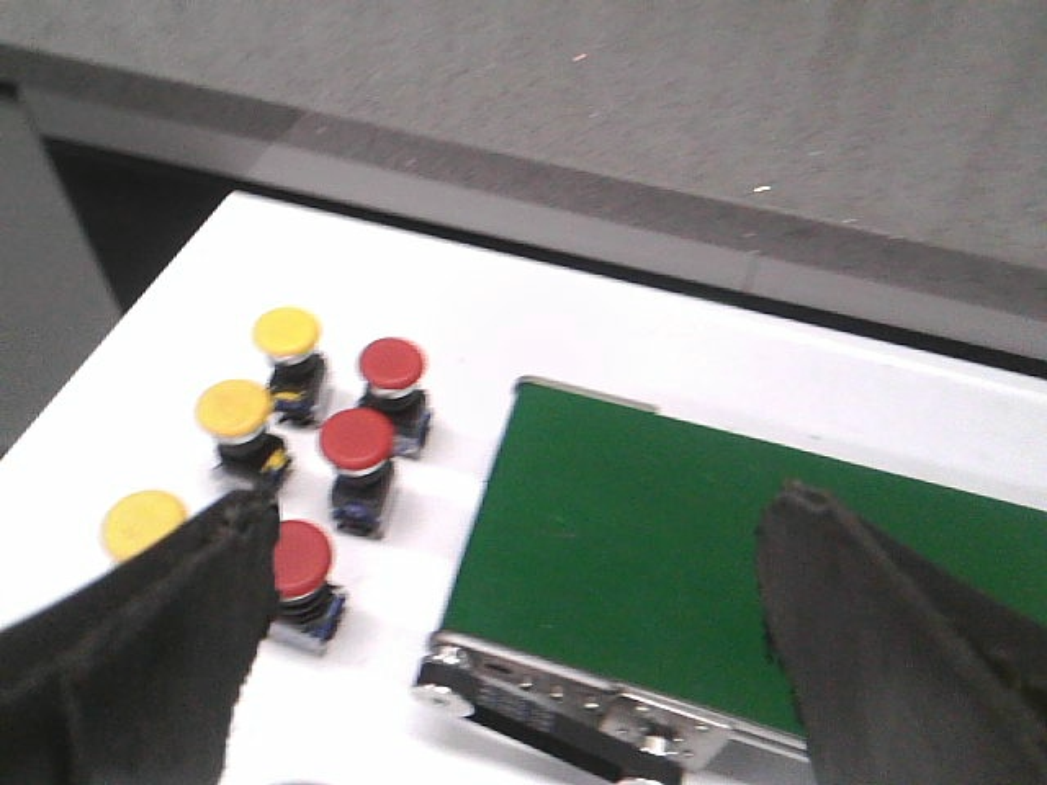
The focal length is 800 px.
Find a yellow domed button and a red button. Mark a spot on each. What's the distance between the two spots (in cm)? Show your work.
Yellow domed button: pixel (143, 515), depth: about 37.2 cm
Red button: pixel (303, 547), depth: about 36.7 cm
Offset across the image: about 7.6 cm
Depth offset = 37.2 - 36.7 = 0.5 cm
Total distance = sqrt(offset across the image^2 + depth offset^2) = sqrt(7.6^2 + 0.5^2) = 7.6 cm
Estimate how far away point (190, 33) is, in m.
0.563
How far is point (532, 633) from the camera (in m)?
0.354
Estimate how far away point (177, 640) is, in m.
0.087
